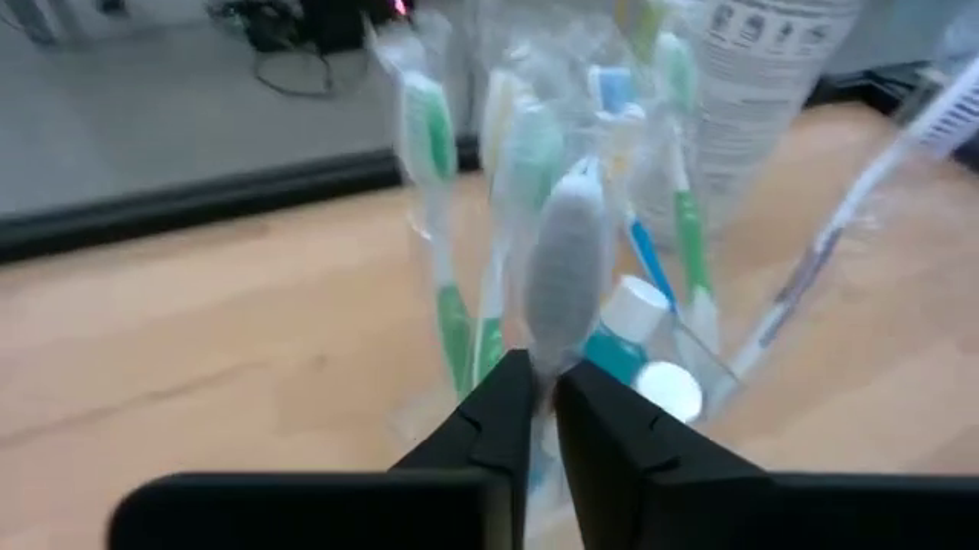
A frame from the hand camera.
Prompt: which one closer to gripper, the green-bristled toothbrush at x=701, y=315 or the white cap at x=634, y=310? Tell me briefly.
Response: The white cap is the closer one.

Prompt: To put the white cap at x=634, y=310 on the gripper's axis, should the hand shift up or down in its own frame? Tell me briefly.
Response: Go down.

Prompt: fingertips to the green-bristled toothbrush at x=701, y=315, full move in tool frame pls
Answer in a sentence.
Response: It's 9.2 cm to the right, 4.4 cm down and 12.7 cm forward in the gripper's frame.

